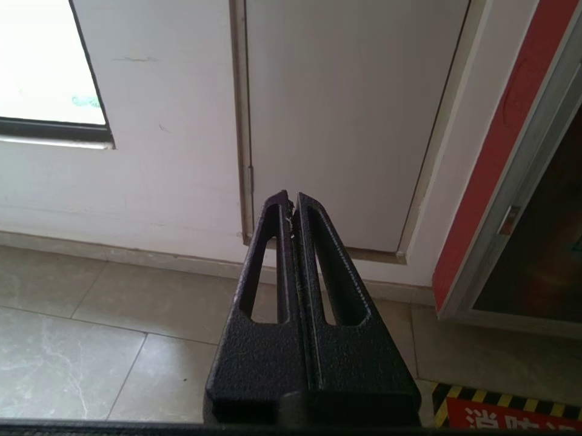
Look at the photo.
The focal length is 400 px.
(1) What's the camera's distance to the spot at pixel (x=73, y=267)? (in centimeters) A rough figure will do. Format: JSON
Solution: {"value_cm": 150}
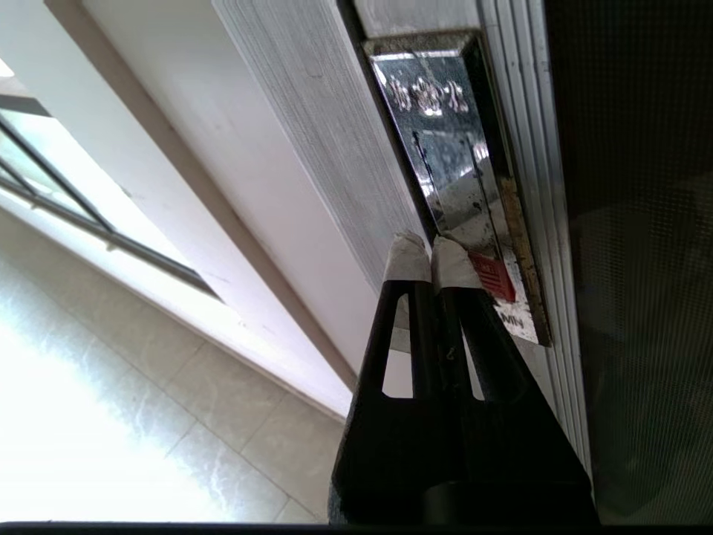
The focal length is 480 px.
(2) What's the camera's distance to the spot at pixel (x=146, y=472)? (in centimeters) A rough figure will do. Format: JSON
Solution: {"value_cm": 192}
